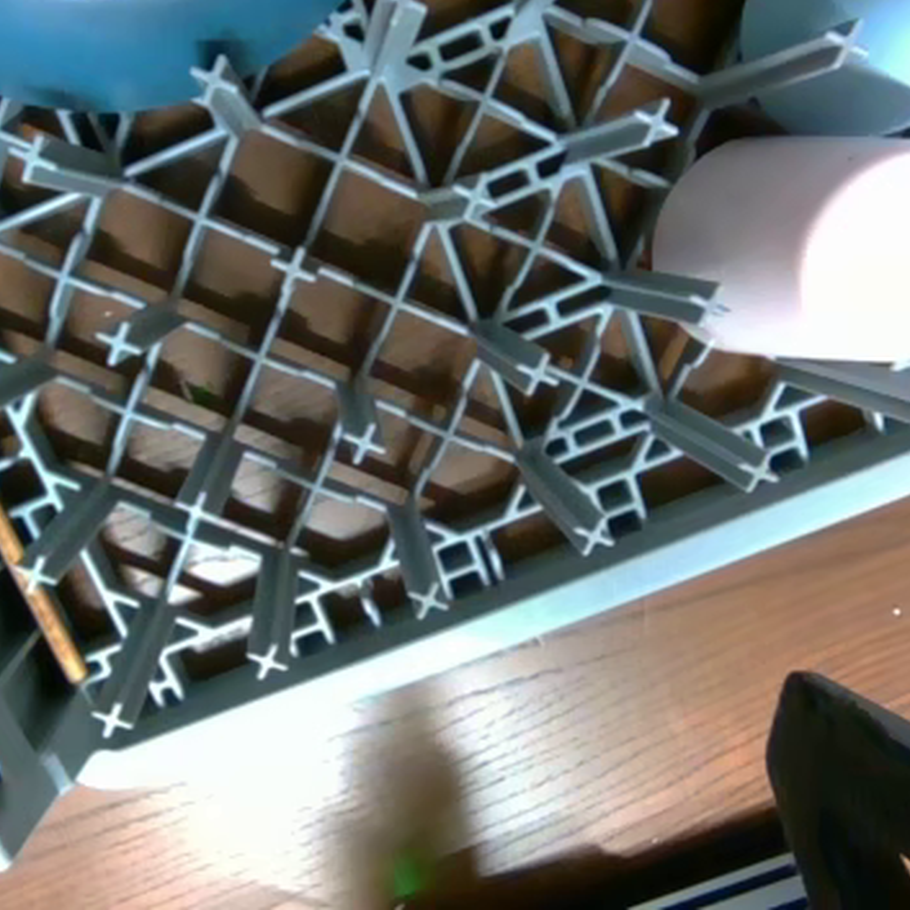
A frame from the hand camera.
how far to strafe and how far to raise or lower to aim at the white cup at [849, 230]
Slide 13.0cm to the right and 3.2cm up.

Estimate the distance from the camera to the white cup at [849, 230].
I'd estimate 21.5cm.

Suppose you drive the end effector forward by 10cm. Would you still come up short of the thin wooden stick at [47, 612]?
yes

